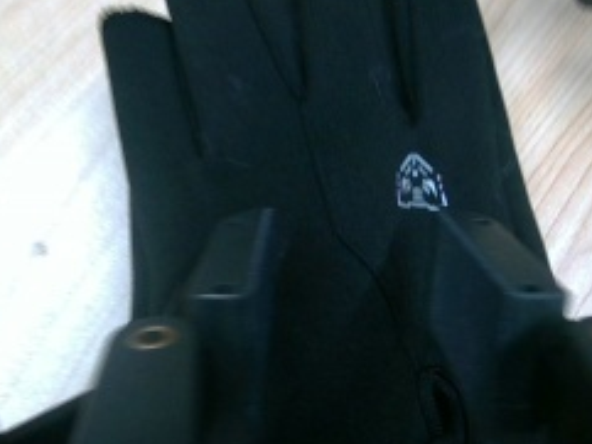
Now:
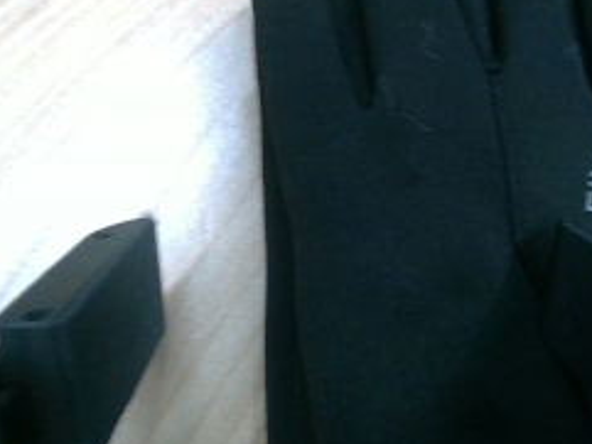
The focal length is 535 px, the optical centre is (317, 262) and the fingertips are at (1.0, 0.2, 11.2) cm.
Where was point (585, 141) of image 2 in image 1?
[388, 151]
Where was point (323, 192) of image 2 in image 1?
[174, 222]
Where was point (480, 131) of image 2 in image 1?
[293, 155]
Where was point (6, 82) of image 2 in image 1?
out of view
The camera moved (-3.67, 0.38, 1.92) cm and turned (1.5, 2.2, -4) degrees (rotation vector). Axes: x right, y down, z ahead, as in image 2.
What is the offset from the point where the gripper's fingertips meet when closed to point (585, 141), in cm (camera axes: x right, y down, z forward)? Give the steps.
In image 1: (388, 151)
Lens distortion: small
With the camera's turn undone = (388, 151) rotated by (-1.5, -2.2, 4) degrees = (374, 170)
Parallax in x = 374 - 585 = -211 px
Pixels from centre = 374 - 317 = 57 px
Depth = (focal length * move right - pixels from centre * move ahead) / parallax = (535 * (-3.67) - 57 * 1.92) / (-211) = (-1963.45 - 109.44) / (-211) = -2072.89 / (-211) = 9.8 cm
Right of the camera = (x - centre x) * depth / focal length = (585 - 317) * 9.8 / 535 = 4.9 cm
Down from the camera = (y - centre y) * depth / focal length = (141 - 262) * 9.8 / 535 = -2.2 cm
From the fingertips = (right, down, depth) - fingertips = (4.9, -2.2, 9.8) - (1.0, 0.2, 11.2) = (3.9, -2.4, -1.4) cm
Between the fingers? no
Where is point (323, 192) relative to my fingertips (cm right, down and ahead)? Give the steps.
In image 1: (174, 222)
Lens distortion: small
With the camera's turn undone = (174, 222) rotated by (-1.5, -2.2, 4) degrees = (155, 225)
Parallax in x = 155 - 323 = -168 px
Pixels from centre = 155 - 317 = -162 px
Depth = (focal length * move right - pixels from centre * move ahead) / parallax = (535 * (-3.67) - (-162) * 1.92) / (-168) = (-1963.45 - (-311.04)) / (-168) = -1652.41 / (-168) = 9.8 cm
Right of the camera = (x - centre x) * depth / focal length = (323 - 317) * 9.8 / 535 = 0.1 cm
Down from the camera = (y - centre y) * depth / focal length = (192 - 262) * 9.8 / 535 = -1.3 cm
From the fingertips = (right, down, depth) - fingertips = (0.1, -1.3, 9.8) - (1.0, 0.2, 11.2) = (-0.9, -1.5, -1.4) cm
Between the fingers? no
